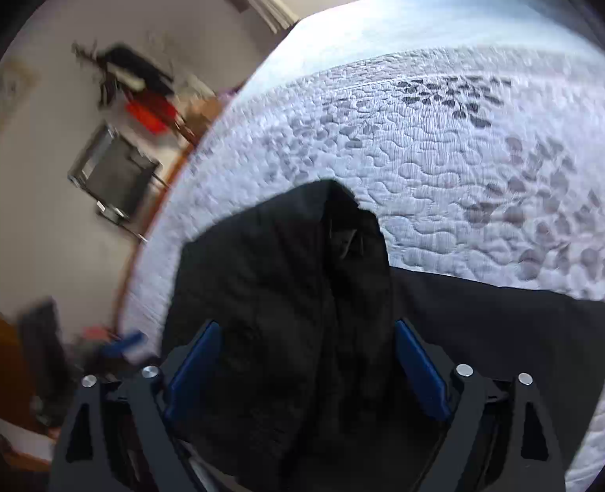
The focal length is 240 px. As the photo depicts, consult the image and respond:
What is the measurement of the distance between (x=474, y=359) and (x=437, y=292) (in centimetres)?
4.5

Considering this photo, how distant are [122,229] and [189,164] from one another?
155.2cm

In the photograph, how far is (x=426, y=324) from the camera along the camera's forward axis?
117 mm

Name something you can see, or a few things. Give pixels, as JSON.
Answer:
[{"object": "black pants", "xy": [275, 301]}]

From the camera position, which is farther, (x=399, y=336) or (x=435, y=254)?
(x=435, y=254)

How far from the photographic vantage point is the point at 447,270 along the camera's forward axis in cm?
17.2

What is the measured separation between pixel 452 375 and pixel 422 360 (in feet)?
0.05

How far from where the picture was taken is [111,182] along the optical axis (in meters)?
1.24

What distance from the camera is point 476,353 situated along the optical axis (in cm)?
9.6

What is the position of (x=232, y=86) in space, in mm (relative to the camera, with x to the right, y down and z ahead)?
(-810, -1824, 2251)

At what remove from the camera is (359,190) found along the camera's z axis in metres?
0.26

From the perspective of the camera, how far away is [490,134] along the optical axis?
0.19 metres

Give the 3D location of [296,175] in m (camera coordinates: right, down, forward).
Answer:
(-0.008, -0.099, 0.329)

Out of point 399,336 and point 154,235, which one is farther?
point 154,235

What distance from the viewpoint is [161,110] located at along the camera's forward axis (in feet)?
5.22

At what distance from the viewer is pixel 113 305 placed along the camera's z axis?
62.18 inches

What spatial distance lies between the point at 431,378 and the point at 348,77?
514mm

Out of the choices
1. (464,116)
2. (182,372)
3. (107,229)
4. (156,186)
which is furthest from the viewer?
(156,186)
